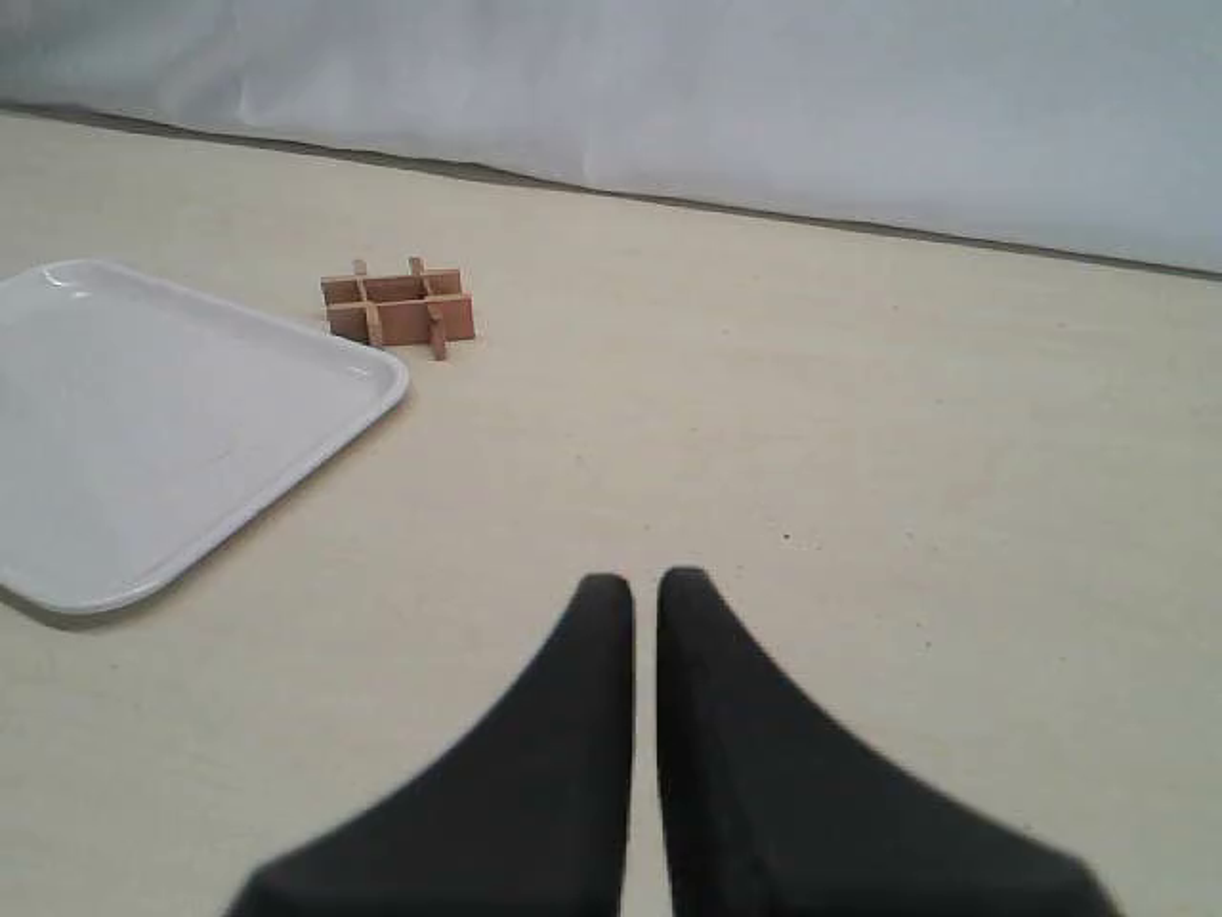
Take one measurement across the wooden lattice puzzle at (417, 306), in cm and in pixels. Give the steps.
Physical size ≈ 8.8 cm
Opposite edges: (322, 288), (472, 317)
Size in the image = sqrt((472 - 322)^2 + (317 - 288)^2) = 153 px
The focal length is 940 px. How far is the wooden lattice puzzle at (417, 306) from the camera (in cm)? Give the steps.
Depth = focal length * physical size / size in the image = 940 * 8.8 / 153 = 54.1 cm
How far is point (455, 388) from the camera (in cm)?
47.7
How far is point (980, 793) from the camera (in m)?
0.30
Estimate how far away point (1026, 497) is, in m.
0.43
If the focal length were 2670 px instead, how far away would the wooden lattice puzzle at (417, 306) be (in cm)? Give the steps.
Depth = focal length * physical size / size in the image = 2670 * 8.8 / 153 = 153.6 cm
